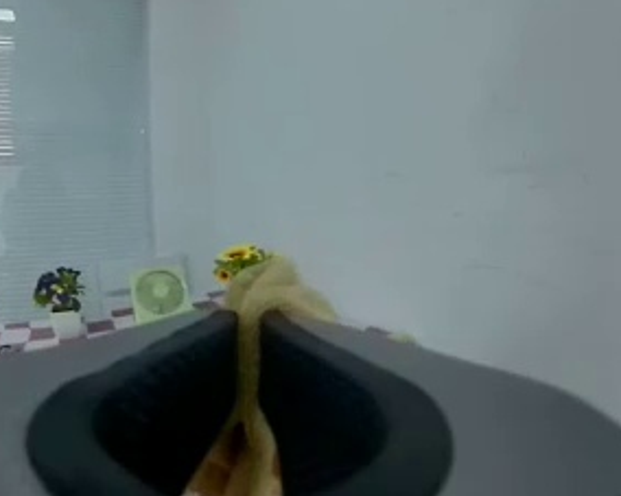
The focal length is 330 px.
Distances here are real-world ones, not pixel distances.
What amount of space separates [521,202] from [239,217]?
869 millimetres

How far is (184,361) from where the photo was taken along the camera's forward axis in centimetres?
8.6

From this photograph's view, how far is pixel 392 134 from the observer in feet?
1.972

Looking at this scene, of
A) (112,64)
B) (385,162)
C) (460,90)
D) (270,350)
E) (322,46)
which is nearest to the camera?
(270,350)

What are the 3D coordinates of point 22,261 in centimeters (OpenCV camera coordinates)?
(-99.4, 10.8, 92.2)

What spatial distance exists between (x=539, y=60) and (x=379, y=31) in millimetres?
316

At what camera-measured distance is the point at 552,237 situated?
42.4 centimetres

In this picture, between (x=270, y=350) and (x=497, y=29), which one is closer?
(x=270, y=350)

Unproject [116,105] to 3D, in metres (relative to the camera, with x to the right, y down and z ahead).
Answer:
(-0.744, -0.521, 1.040)

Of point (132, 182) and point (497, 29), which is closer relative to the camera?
point (497, 29)

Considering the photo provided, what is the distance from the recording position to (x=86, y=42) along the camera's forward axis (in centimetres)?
91.4

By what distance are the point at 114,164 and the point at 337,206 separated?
0.882 metres

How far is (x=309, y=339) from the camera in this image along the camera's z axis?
9.6 cm

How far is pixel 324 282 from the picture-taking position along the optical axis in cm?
83.3

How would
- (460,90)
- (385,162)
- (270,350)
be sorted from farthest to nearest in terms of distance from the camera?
(385,162) > (460,90) > (270,350)

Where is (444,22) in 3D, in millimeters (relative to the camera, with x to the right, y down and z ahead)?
(242, -357, 457)

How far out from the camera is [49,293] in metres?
0.582

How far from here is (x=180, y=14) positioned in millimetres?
1104

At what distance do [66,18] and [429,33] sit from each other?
1317 mm

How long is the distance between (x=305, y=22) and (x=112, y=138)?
84.6 cm

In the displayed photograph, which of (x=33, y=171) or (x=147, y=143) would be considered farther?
(x=147, y=143)

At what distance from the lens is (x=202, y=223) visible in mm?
1300

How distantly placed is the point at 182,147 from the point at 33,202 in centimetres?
61.0
